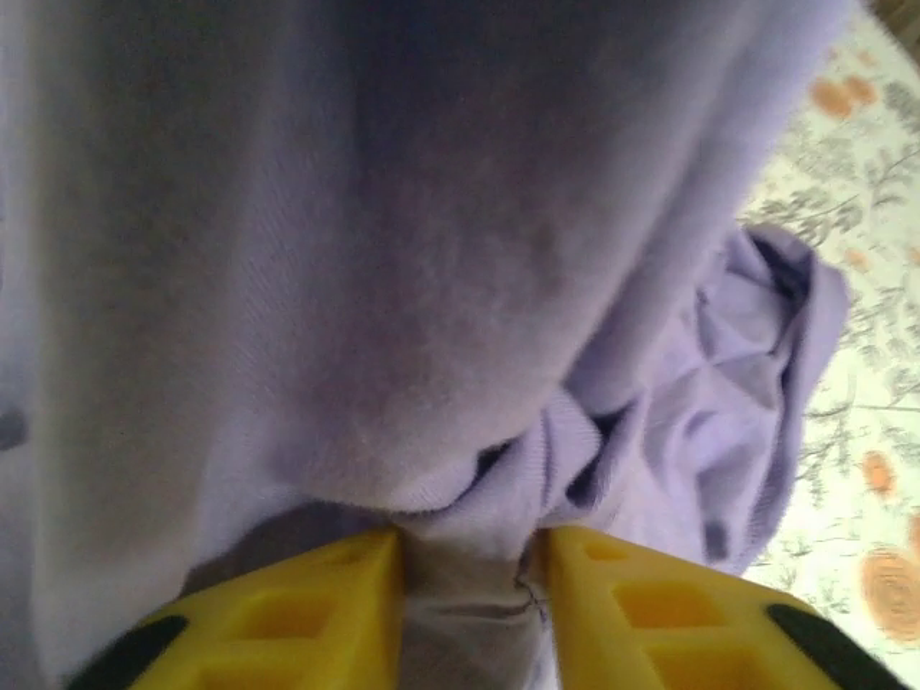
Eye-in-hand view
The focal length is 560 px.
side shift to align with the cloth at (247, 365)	28 mm left.
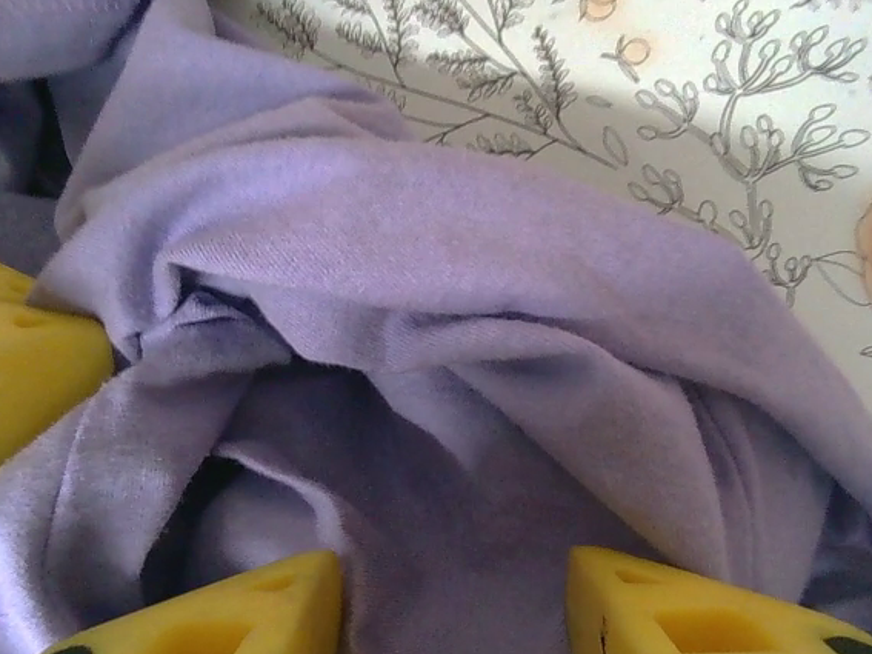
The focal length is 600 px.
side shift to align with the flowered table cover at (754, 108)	78 mm right.
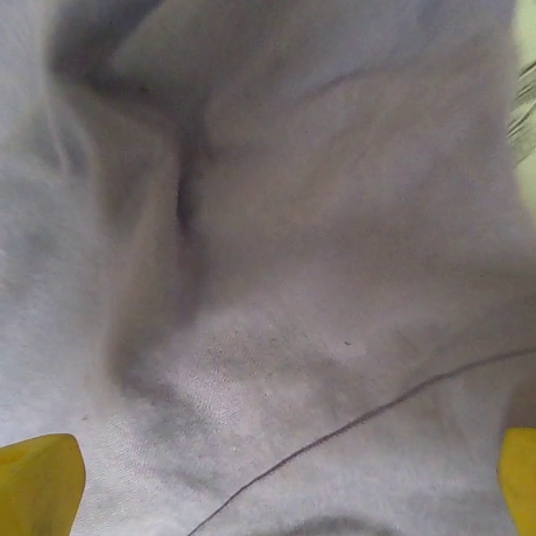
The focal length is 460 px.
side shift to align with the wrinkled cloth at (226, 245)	16 mm left.
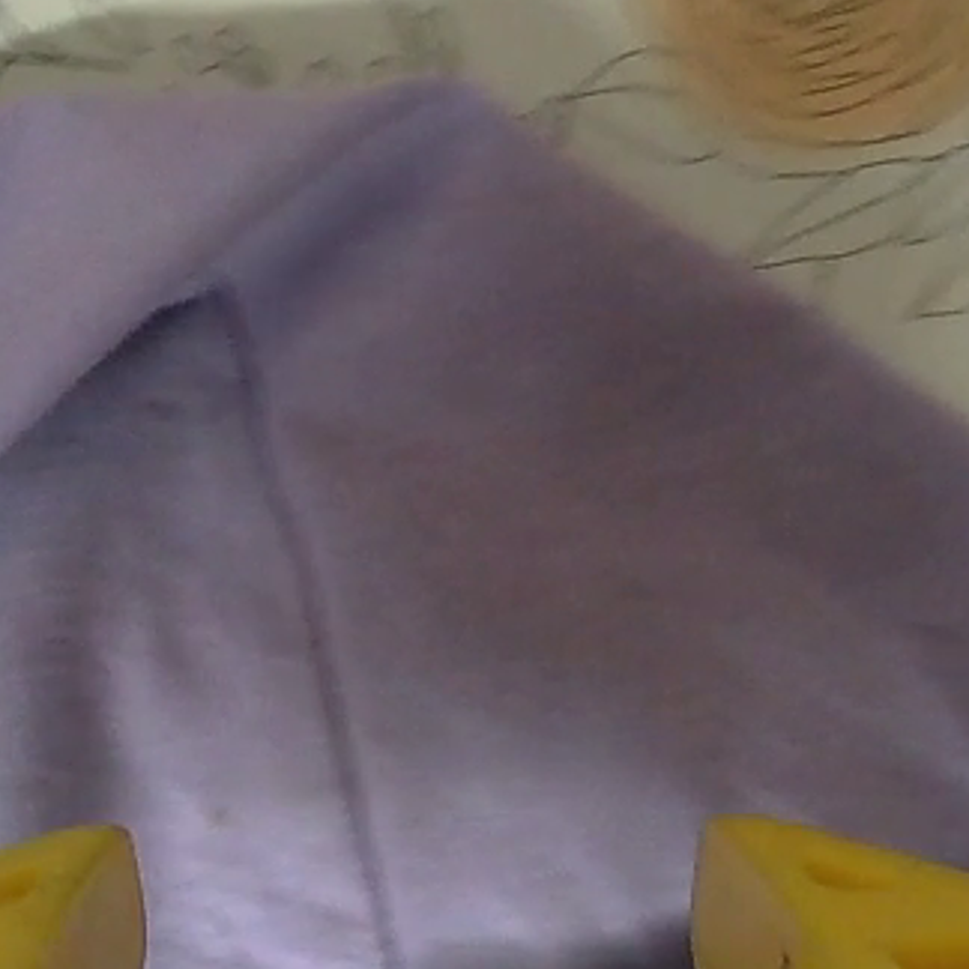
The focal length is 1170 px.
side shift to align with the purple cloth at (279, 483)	14 mm left.
